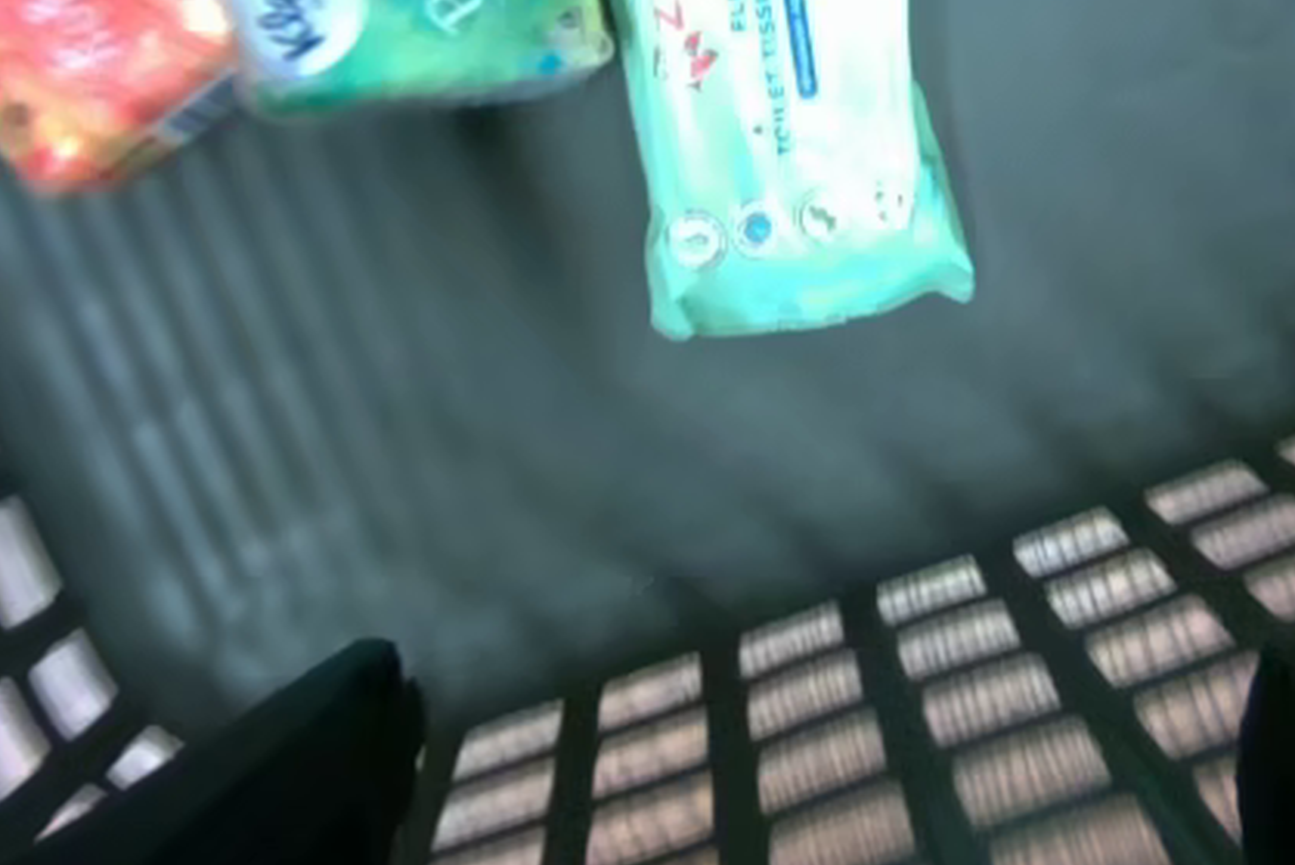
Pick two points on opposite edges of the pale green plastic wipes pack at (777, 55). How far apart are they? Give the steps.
Actual size ≈ 6.4 cm
Edges: (626, 79), (904, 36)
Apparent size = √((904 - 626)² + (79 - 36)²) = 281 px
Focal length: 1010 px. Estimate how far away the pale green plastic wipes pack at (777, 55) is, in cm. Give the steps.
Depth = focal length · actual size / apparent size = 1010 · 6.4 / 281 = 23.0 cm
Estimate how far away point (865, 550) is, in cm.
26.6
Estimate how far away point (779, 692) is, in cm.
22.7
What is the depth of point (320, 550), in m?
0.260
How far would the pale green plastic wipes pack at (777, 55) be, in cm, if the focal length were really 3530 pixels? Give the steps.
Depth = focal length · actual size / apparent size = 3530 · 6.4 / 281 = 80.4 cm
